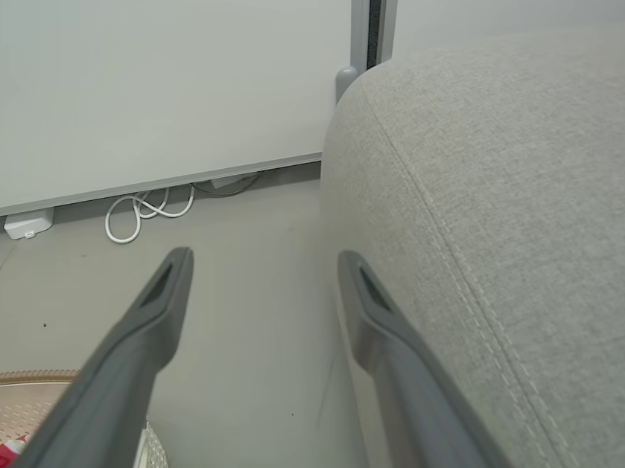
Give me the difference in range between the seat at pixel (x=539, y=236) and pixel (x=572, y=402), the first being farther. Around 45 mm, I think.
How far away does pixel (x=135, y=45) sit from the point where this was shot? Pixel (x=135, y=45) sits about 543 mm away.
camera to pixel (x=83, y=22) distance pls It's roughly 506 mm from the lens.
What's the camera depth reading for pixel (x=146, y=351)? It's 71 mm away.
